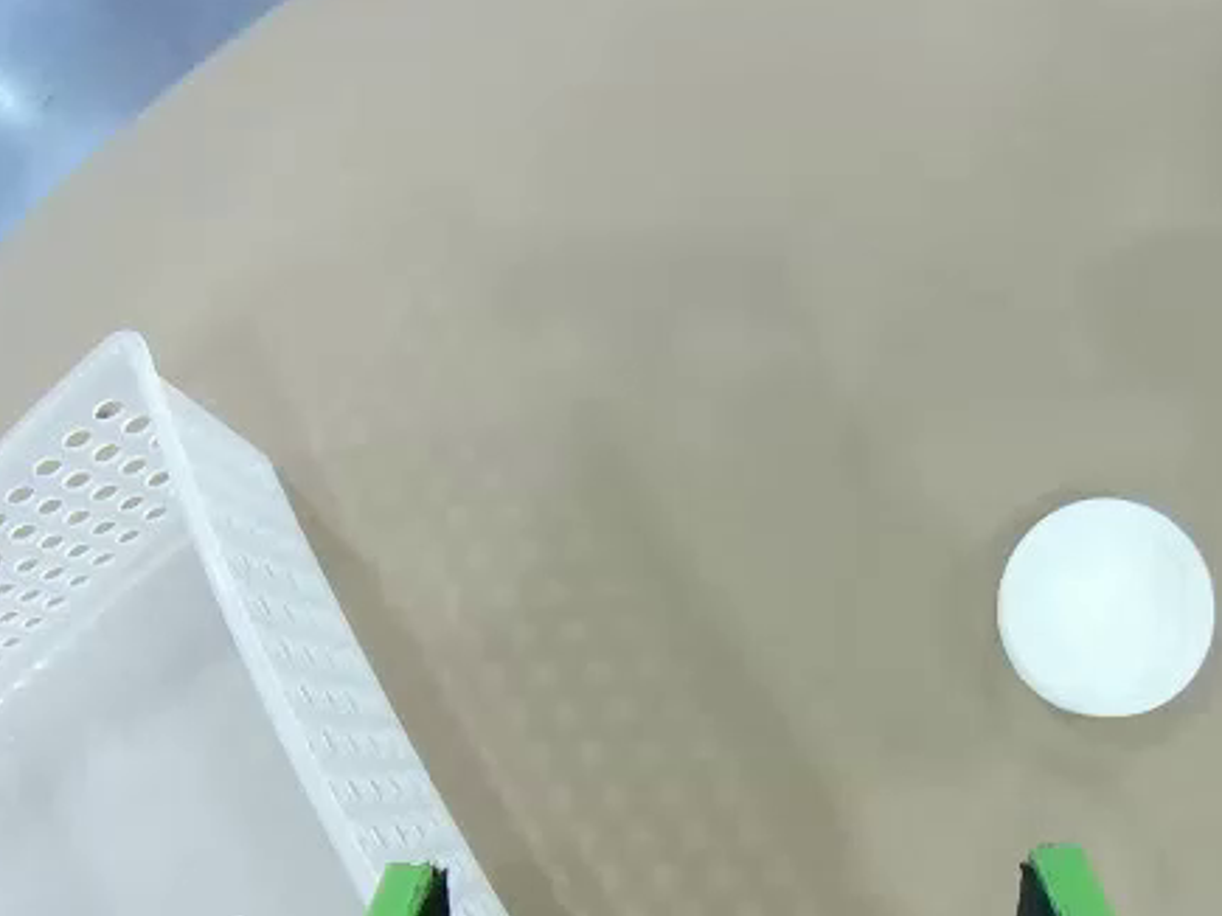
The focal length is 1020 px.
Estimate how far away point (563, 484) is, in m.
0.27
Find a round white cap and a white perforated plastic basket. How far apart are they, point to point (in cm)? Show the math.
Round white cap: pixel (1108, 611), depth ~ 23.8 cm
White perforated plastic basket: pixel (186, 667), depth ~ 26.8 cm
Gap in the image plane ~ 25.3 cm
Depth gap = 26.8 - 23.8 = 3.0 cm
Straight-line distance = sqrt(gap in the image plane**2 + depth gap**2) = sqrt(25.3**2 + 3.0**2) = 25.5 cm
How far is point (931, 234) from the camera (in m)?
0.27
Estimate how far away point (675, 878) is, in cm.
24.9
